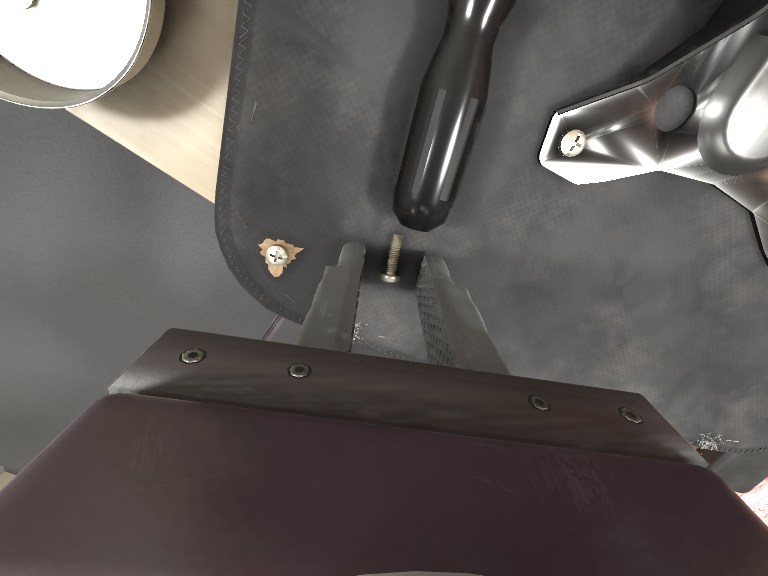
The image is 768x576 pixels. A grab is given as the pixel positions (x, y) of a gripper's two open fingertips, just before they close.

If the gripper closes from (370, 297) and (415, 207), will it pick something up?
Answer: Yes

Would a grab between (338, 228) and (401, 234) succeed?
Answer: No

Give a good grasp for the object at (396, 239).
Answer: [[361, 253], [421, 257]]

